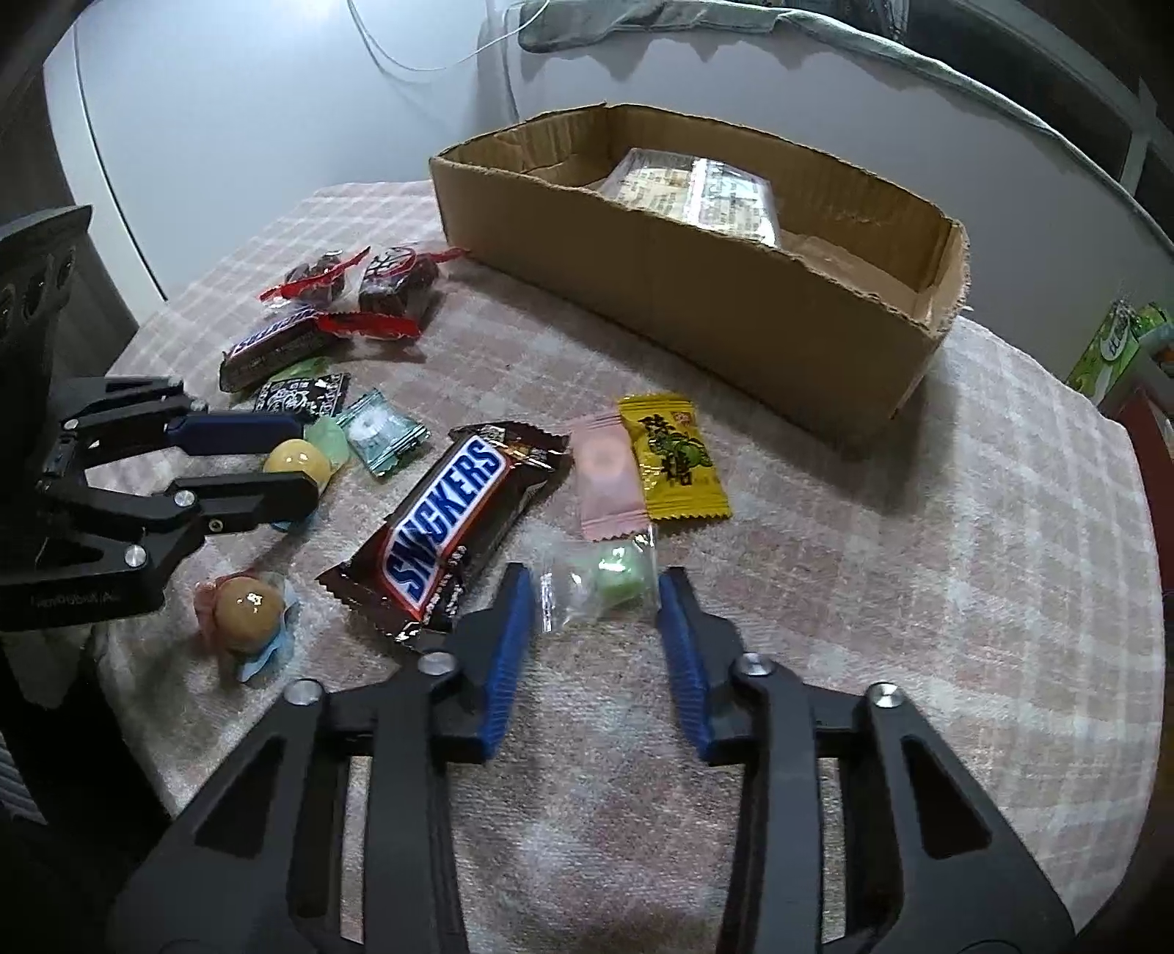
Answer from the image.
<question>Can you tell whether the yellow candy packet near (679,475) is broader than 1 centimeter? Yes or no?</question>
<answer>yes</answer>
<question>Along the viewing direction, how far away is the cardboard box near (829,326)? Use cm. No need to be exact.</question>
<answer>About 12 centimeters.</answer>
<question>Between the cardboard box near (829,326) and the yellow candy packet near (679,475), what's the distance? Use cm. No need to be exact.</question>
<answer>About 7 centimeters, straight-line.</answer>
